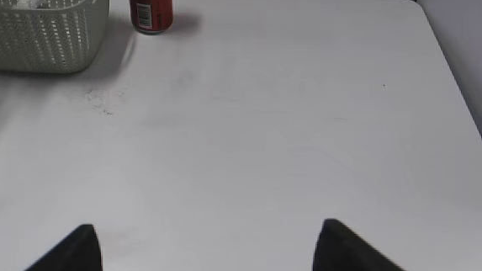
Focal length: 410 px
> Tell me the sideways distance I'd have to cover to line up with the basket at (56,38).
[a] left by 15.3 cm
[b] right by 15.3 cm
a
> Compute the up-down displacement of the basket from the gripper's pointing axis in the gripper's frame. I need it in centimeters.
Up by 1.9 cm.
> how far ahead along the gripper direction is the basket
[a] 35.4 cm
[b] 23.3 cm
a
